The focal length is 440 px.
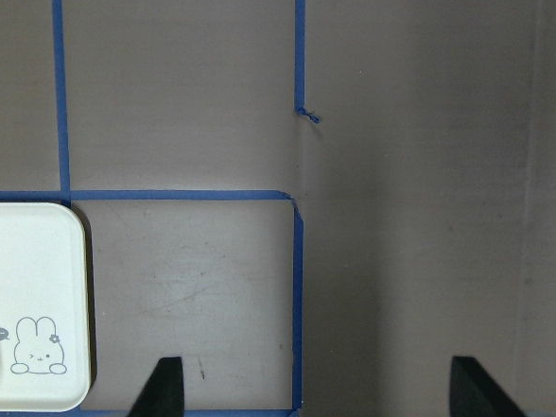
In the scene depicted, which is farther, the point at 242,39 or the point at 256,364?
the point at 256,364

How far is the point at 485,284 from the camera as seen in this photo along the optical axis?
18.29 inches

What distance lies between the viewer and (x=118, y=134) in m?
0.449

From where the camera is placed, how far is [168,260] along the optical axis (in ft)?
1.517

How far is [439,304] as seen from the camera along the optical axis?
467 millimetres

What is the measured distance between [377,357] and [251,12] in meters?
0.384

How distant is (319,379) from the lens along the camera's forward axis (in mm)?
476

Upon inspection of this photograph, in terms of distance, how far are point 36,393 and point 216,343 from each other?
202 mm

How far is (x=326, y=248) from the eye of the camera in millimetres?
460

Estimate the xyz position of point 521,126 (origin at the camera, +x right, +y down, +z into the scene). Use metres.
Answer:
(0.253, -0.085, 0.447)

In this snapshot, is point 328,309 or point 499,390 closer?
point 499,390

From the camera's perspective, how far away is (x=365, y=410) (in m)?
0.481

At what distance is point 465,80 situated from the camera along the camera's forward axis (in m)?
0.442

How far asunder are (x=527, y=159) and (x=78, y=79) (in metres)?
0.467

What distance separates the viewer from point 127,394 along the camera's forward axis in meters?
0.479

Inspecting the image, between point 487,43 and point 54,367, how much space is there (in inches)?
22.29

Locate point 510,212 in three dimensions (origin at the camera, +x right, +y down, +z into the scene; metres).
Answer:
(0.245, 0.004, 0.456)

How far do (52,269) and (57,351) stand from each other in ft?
0.291

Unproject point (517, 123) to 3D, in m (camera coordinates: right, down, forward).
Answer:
(0.249, -0.088, 0.447)

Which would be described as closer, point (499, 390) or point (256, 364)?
point (499, 390)

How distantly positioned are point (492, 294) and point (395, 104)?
22.9cm
